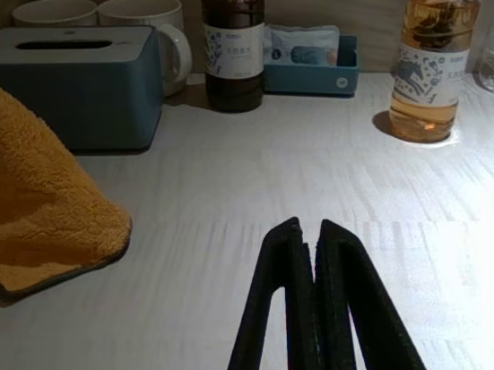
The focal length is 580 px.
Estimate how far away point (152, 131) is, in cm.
56.8
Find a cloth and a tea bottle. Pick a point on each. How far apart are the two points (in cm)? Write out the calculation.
Cloth: pixel (11, 185), depth ≈ 39.6 cm
Tea bottle: pixel (433, 49), depth ≈ 51.9 cm
Offset in the image plane ≈ 35.3 cm
Depth offset = 51.9 - 39.6 = 12.3 cm
Distance = sqrt(offset in the image plane^2 + depth offset^2) = sqrt(35.3^2 + 12.3^2) = 37.4 cm
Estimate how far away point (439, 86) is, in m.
0.536
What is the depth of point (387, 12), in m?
0.668
